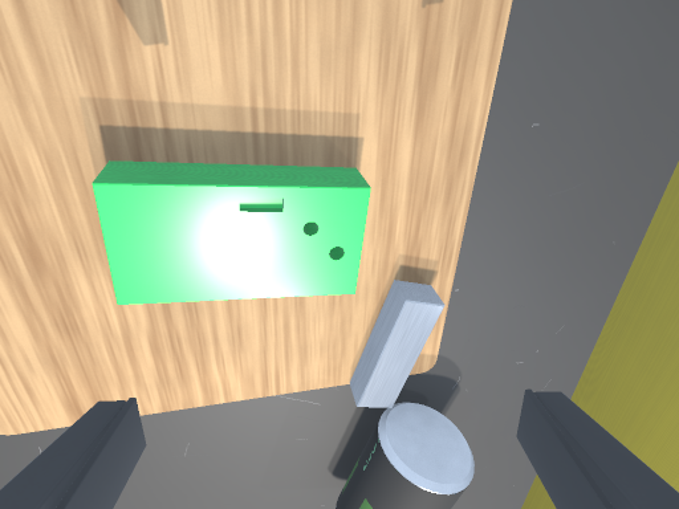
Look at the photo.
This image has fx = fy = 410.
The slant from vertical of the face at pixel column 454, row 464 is 0 degrees.
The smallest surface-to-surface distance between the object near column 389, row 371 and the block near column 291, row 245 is 36 millimeters.
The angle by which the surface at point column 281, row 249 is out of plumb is 90 degrees.
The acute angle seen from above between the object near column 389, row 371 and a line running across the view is 72 degrees.
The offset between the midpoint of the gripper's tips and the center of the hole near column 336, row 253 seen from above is 32 millimeters.
